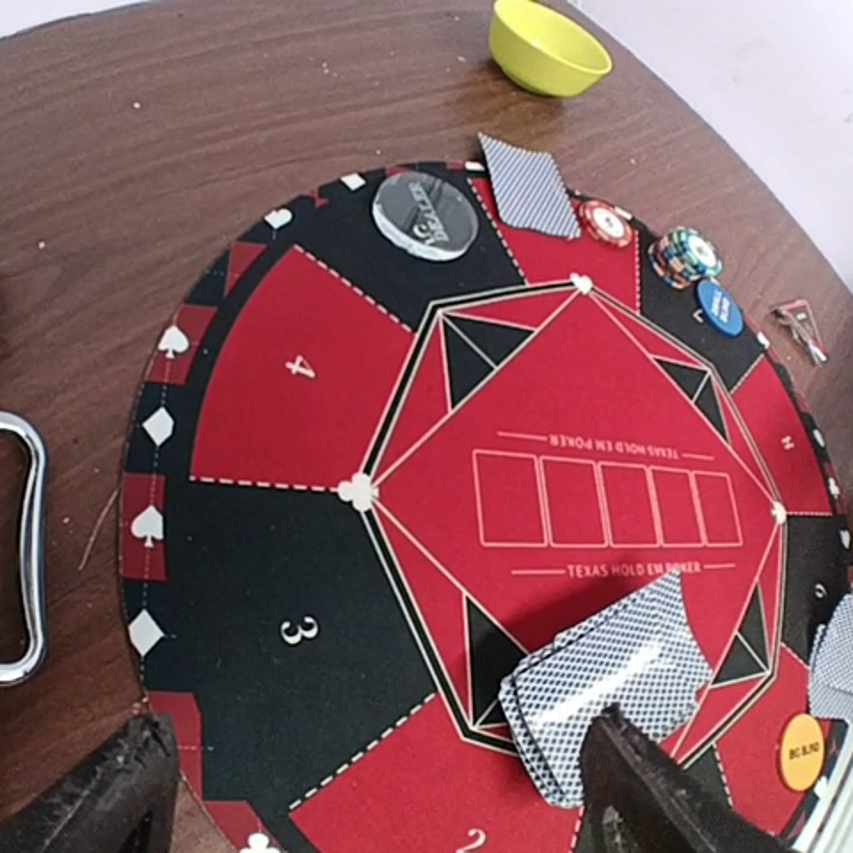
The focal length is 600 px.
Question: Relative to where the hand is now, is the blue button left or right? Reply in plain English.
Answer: For alignment with the blue button, the direction of travel is right.

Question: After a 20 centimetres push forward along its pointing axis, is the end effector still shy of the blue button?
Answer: yes

